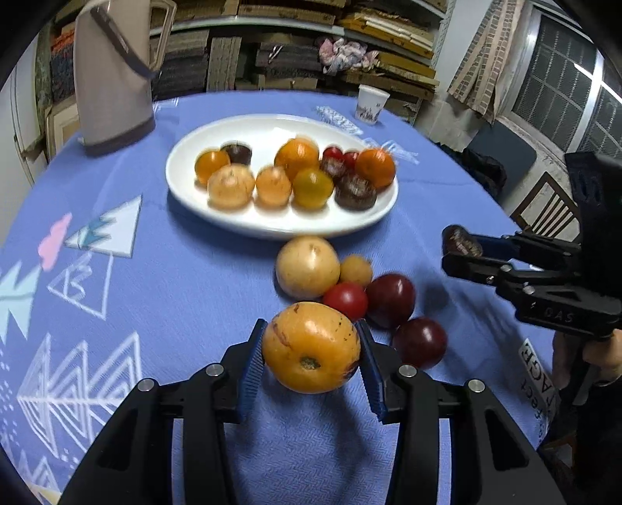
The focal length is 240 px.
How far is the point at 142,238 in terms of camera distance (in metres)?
0.181

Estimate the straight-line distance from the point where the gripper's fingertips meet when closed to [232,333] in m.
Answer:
0.058

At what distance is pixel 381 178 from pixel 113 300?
0.279m

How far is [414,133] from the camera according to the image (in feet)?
1.657

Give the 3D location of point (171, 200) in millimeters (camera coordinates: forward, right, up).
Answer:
(217, -149, 69)

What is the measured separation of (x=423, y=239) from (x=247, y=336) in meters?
0.211

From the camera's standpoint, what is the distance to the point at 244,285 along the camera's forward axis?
0.574 feet

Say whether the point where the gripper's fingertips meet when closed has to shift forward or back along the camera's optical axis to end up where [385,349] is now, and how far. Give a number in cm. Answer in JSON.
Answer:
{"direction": "back", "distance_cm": 3.7}

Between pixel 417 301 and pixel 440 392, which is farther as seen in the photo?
pixel 417 301

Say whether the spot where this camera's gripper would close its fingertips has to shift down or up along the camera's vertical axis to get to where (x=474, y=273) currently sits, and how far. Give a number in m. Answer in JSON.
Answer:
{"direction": "up", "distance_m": 0.029}

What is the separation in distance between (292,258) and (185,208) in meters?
0.137

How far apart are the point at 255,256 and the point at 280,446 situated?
143mm

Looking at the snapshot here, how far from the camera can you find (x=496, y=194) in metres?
0.849

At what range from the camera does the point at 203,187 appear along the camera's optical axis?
0.222 meters

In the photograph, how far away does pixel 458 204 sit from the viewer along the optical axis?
1.062ft

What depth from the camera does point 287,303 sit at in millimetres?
173

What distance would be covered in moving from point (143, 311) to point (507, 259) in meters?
0.293

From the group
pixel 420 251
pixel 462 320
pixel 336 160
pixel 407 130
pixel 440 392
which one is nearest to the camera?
pixel 440 392

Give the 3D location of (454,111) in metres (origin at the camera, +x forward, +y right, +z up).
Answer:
(1.193, 0.998, 1.069)

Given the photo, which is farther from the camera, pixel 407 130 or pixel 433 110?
pixel 433 110

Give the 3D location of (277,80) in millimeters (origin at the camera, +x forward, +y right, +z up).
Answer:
(1041, -190, 1033)

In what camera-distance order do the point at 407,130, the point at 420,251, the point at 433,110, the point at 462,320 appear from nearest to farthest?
the point at 462,320
the point at 420,251
the point at 407,130
the point at 433,110

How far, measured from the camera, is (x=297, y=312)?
0.102 meters

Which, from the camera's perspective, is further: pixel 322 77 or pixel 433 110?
pixel 433 110

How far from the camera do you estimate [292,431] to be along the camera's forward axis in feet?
0.389

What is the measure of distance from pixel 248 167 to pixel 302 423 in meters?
0.263

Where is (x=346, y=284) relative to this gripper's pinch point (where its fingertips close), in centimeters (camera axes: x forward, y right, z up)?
(3.3, 2.5, 2.1)
